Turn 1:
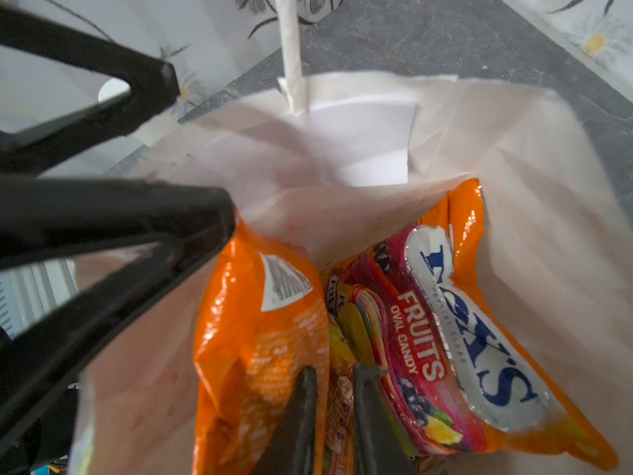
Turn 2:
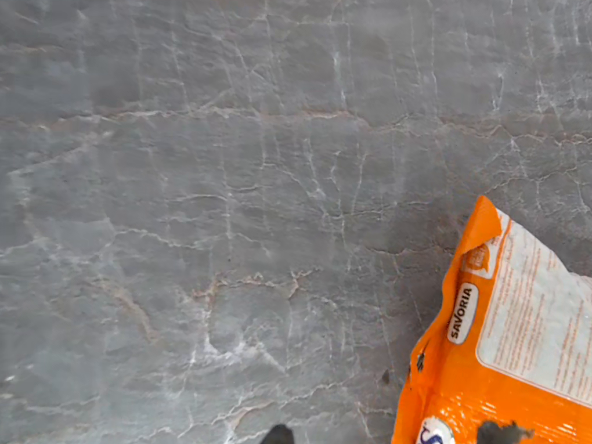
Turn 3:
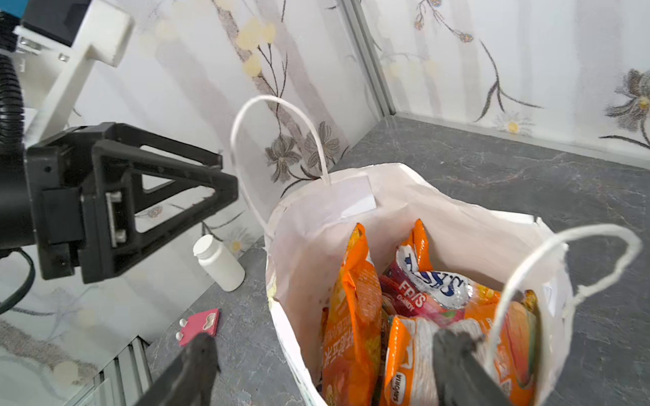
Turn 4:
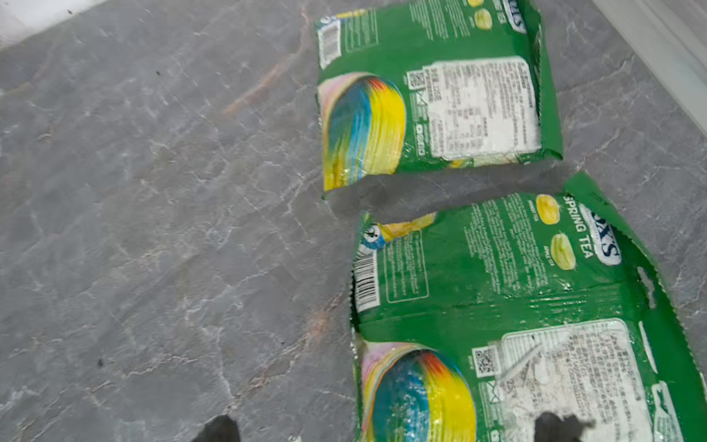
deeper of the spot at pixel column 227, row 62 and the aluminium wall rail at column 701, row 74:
the spot at pixel column 227, row 62
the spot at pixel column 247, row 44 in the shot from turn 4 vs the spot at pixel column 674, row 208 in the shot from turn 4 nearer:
the spot at pixel column 674, row 208 in the shot from turn 4
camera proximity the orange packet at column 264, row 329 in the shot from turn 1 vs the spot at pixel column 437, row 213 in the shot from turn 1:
the orange packet at column 264, row 329 in the shot from turn 1
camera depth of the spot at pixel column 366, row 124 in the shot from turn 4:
8.6 inches
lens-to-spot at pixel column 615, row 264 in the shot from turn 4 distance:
6.8 inches
